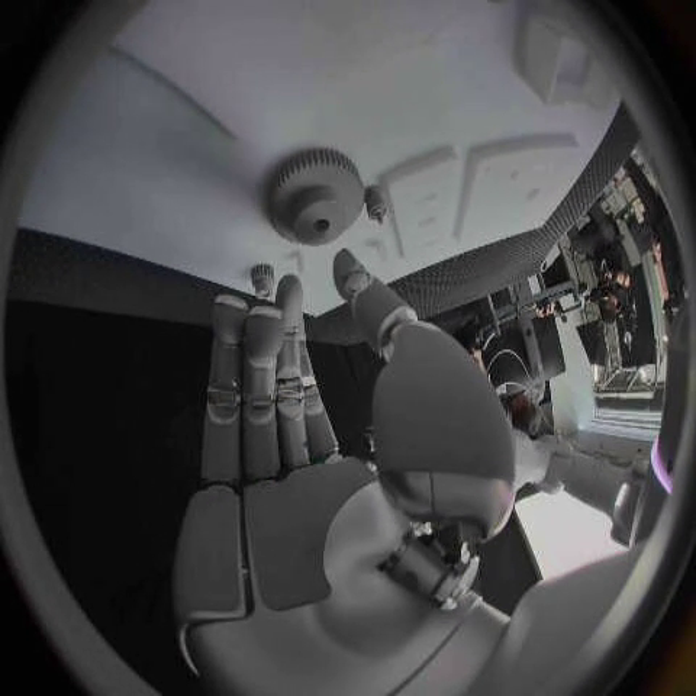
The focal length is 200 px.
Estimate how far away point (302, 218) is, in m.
0.099
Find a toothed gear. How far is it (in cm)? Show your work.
Position in the image: (315, 196)
Edges: (316, 150), (316, 244)
Span in the image = 244 - 150 = 94 px
Physical span: about 4.7 cm
Depth = focal length * physical span / span in the image = 200 * 4.7 / 94 = 10.0 cm
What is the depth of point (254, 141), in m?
0.067
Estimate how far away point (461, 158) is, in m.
0.093
